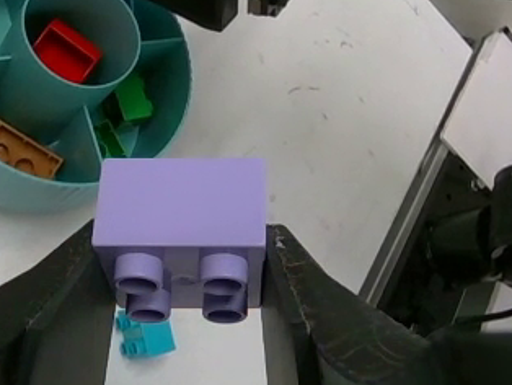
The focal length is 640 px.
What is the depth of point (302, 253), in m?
0.12
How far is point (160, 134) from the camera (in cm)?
38.6
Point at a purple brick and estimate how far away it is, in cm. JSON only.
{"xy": [181, 222], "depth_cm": 12.0}
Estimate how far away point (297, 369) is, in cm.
8.0
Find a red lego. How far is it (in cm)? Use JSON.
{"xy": [66, 51], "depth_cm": 35.3}
